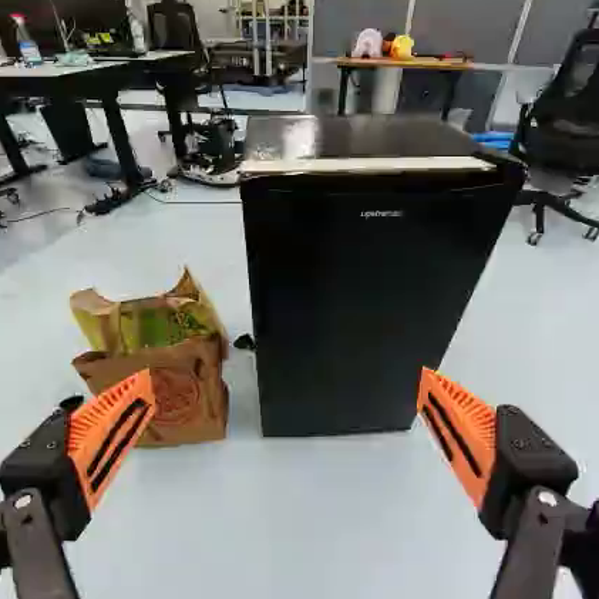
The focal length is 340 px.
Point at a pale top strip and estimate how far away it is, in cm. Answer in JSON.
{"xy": [369, 167], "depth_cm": 56.3}
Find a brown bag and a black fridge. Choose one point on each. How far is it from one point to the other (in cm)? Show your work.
Brown bag: at (179, 387), depth ≈ 94.3 cm
Black fridge: at (363, 306), depth ≈ 70.1 cm
Offset in the image plane ≈ 50.7 cm
Depth offset = 94.3 − 70.1 = 24.2 cm
Distance = √(offset in the image plane² + depth offset²) = √(50.7² + 24.2²) = 56.2 cm
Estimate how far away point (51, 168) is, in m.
2.91
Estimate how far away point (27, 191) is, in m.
2.53
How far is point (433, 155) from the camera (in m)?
0.61
